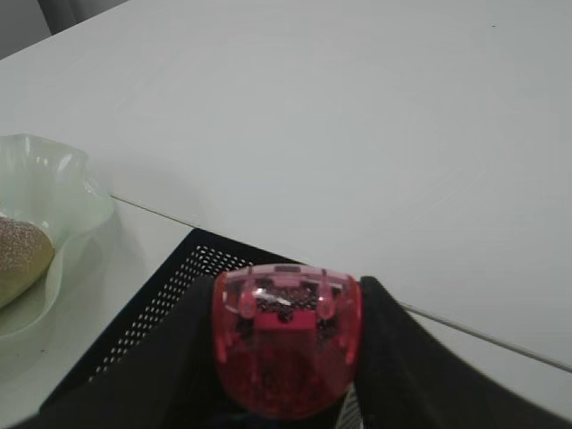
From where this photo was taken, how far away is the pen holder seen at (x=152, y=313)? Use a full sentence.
The z-distance from the camera to the pen holder seen at (x=152, y=313) is 15.1 cm.
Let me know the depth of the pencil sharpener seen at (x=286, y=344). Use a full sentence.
From the look of it, the pencil sharpener seen at (x=286, y=344) is 9.6 cm from the camera.
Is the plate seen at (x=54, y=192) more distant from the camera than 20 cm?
yes
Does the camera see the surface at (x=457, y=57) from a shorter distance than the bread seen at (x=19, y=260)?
no
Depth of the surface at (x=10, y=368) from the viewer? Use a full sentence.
From the look of it, the surface at (x=10, y=368) is 24.5 cm from the camera.
